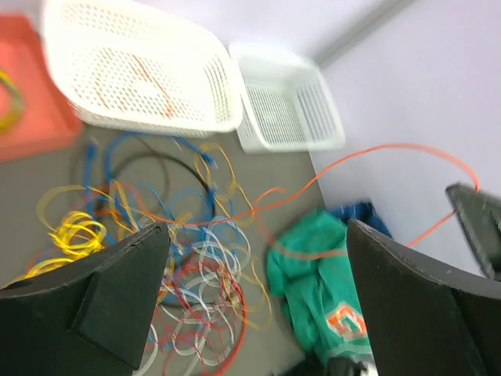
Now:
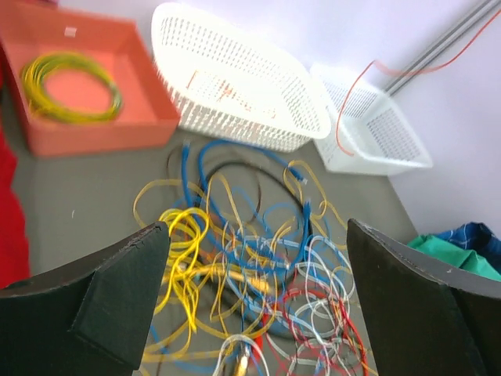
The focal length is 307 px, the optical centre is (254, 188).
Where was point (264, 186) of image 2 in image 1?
[173, 174]
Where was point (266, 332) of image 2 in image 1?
[160, 303]
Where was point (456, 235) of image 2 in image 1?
[347, 213]
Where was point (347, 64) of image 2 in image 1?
[274, 40]
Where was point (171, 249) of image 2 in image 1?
[72, 250]
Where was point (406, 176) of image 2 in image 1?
[324, 149]
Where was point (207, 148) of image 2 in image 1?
[115, 145]
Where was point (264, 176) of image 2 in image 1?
[175, 164]
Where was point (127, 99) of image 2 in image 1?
[29, 98]
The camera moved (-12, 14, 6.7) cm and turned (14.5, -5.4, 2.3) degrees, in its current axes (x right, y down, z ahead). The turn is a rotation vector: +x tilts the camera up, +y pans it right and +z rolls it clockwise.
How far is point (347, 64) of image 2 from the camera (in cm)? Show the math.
Same point in image 1: (274, 40)
Lens distortion: small
With the camera's turn undone = (274, 40) rotated by (-14.5, 5.4, -2.3) degrees = (297, 125)
Disparity in y = 125 - 64 = 61 px
Pixels from centre = 125 - 188 = -63 px
Depth = (focal length * move down - pixels from centre * move ahead) / disparity = (307 * 14 - (-63) * 6.7) / 61 = (4298 - (-422.1)) / 61 = 4720.1 / 61 = 77.4 cm
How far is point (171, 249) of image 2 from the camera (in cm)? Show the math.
Same point in image 1: (72, 250)
Lens distortion: small
With the camera's turn undone = (72, 250) rotated by (-14.5, 5.4, -2.3) degrees = (99, 339)
Disparity in y = 339 - 249 = 90 px
Pixels from centre = 339 - 188 = 151 px
Depth = (focal length * move down - pixels from centre * move ahead) / disparity = (307 * 14 - 151 * 6.7) / 90 = (4298 - 1011.7) / 90 = 3286.3 / 90 = 36.5 cm
